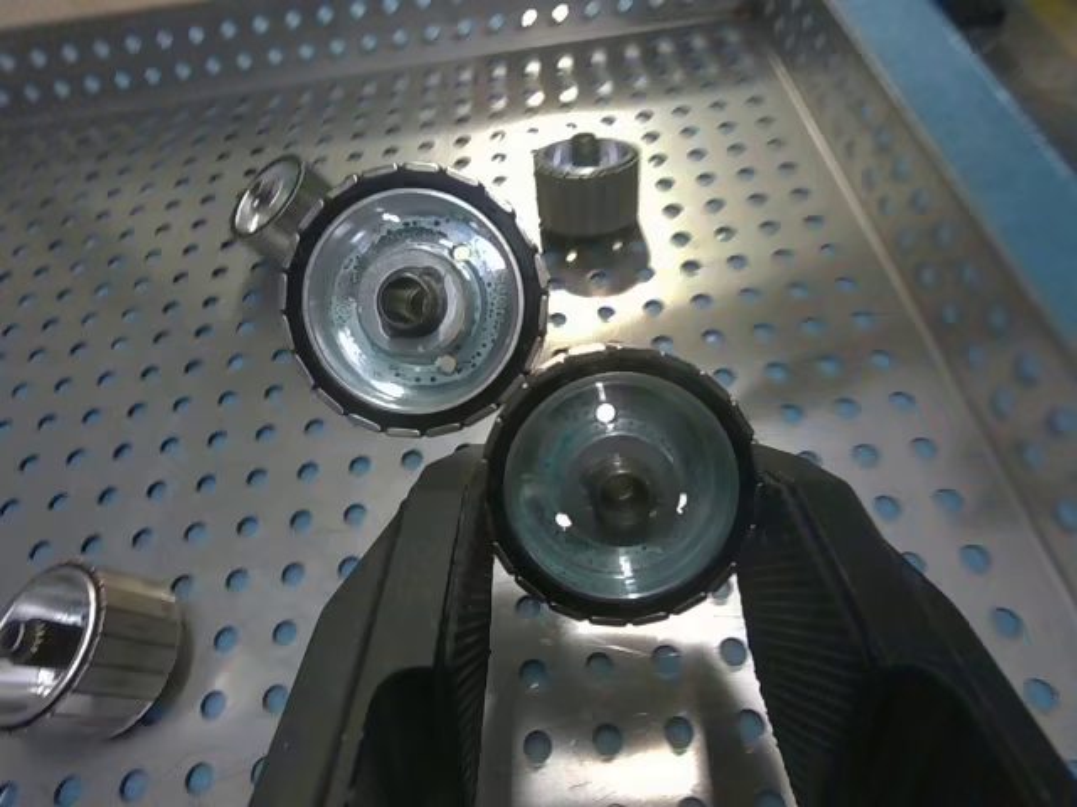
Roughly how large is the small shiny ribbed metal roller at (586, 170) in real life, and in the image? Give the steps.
Real size: about 3.2 cm
Endpoints: (586, 133), (586, 236)
Size in pixels = 236 - 133 = 103 px
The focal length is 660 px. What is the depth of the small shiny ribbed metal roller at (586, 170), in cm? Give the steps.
Distance = focal length * real size / size in pixels = 660 * 3.2 / 103 = 20.5 cm
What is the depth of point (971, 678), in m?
0.060
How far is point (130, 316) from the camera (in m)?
0.232
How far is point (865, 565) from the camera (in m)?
0.069
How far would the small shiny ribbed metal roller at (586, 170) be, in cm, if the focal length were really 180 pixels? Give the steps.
Distance = focal length * real size / size in pixels = 180 * 3.2 / 103 = 5.6 cm
